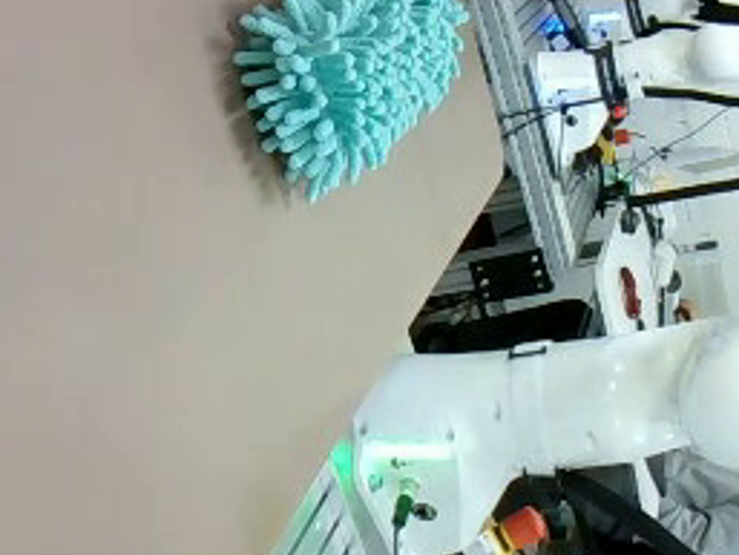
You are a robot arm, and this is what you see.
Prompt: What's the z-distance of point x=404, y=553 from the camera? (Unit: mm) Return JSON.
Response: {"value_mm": 920}

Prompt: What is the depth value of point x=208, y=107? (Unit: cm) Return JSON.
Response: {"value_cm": 48.9}

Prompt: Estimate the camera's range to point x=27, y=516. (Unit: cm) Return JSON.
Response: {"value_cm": 33.2}

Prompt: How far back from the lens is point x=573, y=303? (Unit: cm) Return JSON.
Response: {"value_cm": 213.8}

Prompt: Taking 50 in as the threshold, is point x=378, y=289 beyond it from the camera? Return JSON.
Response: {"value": false}

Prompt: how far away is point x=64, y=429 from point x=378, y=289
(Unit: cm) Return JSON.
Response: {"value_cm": 31.4}

